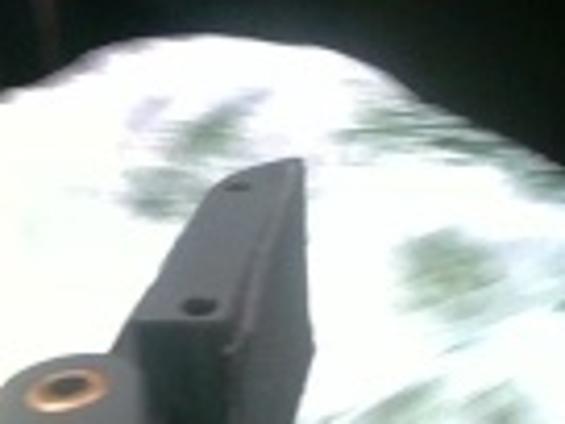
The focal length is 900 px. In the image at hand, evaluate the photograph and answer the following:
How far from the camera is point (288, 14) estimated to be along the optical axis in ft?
4.982

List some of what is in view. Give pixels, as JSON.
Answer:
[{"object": "blurred bag", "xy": [459, 301]}]

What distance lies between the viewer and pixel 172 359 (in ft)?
0.228

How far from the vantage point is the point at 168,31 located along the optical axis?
1.680 m

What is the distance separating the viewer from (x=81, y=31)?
163.5cm

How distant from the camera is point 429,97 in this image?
4.578ft
